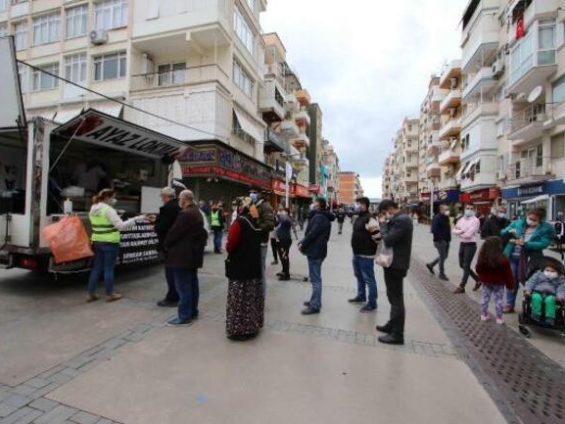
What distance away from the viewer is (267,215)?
4528 millimetres

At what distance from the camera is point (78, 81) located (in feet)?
71.0

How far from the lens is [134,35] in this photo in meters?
19.8

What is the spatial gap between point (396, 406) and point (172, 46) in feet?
72.0

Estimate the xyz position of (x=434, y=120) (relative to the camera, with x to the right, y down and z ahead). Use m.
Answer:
(21.56, -12.96, 48.78)

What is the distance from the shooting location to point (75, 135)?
6097 millimetres

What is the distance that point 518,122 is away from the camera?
76.4ft

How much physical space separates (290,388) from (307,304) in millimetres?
2355

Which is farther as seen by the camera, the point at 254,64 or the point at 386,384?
the point at 254,64

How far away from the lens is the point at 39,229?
5324 millimetres

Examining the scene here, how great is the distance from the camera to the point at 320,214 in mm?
5429

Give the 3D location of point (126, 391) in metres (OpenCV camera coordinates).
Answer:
(-1.34, 1.54, 2.88)

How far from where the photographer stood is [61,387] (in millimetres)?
2907

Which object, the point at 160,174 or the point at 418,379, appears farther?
the point at 160,174

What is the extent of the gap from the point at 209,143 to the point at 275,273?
1185cm

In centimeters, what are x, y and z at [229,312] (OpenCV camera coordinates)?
(-64, 121, 404)

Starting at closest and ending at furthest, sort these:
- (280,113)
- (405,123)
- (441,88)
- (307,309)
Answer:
(307,309) → (280,113) → (441,88) → (405,123)

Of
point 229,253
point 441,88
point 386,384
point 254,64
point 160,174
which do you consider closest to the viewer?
point 386,384

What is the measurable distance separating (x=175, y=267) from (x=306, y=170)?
4492cm

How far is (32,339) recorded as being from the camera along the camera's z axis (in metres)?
3.84

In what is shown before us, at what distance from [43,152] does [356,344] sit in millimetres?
5481

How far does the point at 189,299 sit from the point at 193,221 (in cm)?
106

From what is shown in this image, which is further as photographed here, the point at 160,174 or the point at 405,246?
the point at 160,174
